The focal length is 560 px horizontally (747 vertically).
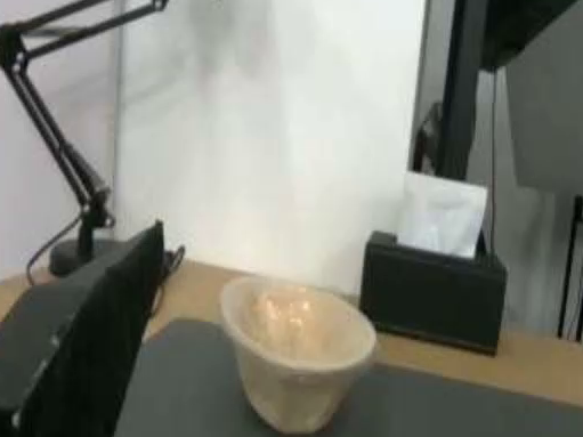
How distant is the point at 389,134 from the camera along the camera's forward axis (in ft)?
2.97

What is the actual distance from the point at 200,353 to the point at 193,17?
515 millimetres

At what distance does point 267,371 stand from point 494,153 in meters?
2.57

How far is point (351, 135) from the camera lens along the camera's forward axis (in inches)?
36.23

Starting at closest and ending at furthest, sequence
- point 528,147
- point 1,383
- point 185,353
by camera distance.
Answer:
point 1,383 → point 185,353 → point 528,147

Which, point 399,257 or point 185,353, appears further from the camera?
point 399,257

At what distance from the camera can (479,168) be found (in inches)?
113.04

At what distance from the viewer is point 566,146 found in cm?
184.9

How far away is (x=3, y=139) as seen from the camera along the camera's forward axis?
1.05 meters

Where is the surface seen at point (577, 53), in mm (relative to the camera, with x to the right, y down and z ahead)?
(909, -394, 1722)

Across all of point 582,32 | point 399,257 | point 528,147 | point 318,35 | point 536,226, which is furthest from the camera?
point 536,226

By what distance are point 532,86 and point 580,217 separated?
0.96 metres

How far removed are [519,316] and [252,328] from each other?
8.770ft

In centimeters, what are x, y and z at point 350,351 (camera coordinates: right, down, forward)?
(5.8, 9.7, 53.4)

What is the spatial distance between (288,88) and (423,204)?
0.28 meters

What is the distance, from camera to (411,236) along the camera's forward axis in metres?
0.81

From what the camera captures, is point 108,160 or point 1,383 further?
point 108,160

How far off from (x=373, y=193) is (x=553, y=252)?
89.67 inches

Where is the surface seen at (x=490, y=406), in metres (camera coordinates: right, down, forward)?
(0.215, 0.153, 0.581)

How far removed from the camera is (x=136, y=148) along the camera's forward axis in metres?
1.01

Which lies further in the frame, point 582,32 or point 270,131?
point 582,32

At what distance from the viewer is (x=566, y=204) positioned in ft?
9.13

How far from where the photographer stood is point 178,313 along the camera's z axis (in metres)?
0.75
